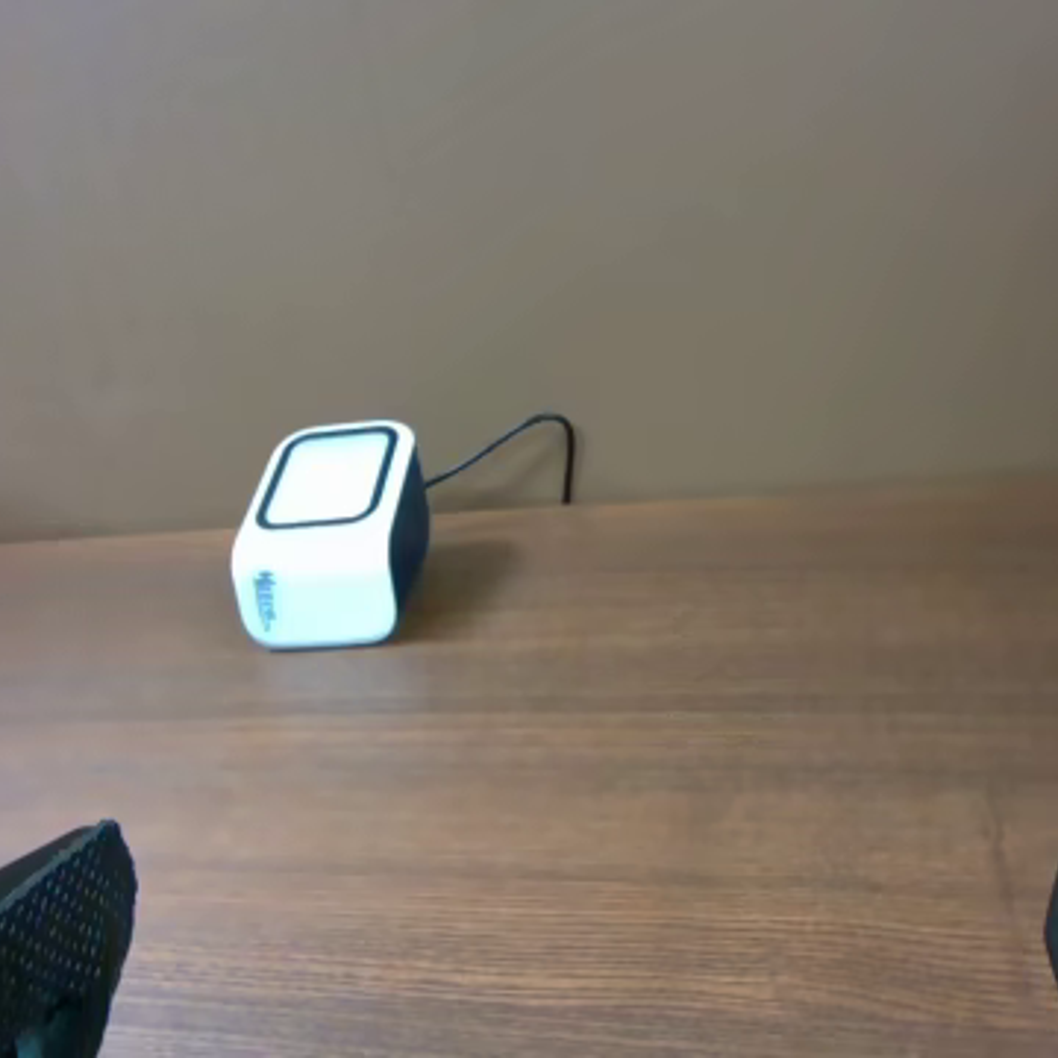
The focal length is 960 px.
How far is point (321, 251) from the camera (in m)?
0.601
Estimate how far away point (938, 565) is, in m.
0.509
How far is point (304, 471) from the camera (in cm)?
54.4
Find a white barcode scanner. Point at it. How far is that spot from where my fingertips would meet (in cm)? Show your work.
Where the fingertips would meet: pixel (588, 876), depth: about 9.5 cm
White barcode scanner: pixel (336, 530), depth: about 50.4 cm
Ahead = object depth - fingertip depth = 50.4 - 9.5 = 40.9 cm
Right of the fingertips: about -13.4 cm
Down from the fingertips: about -3.2 cm
Total distance = sqrt(ahead^2 + right^2 + down^2) = sqrt(40.9^2 + (-13.4)^2 + (-3.2)^2) = 43.2 cm
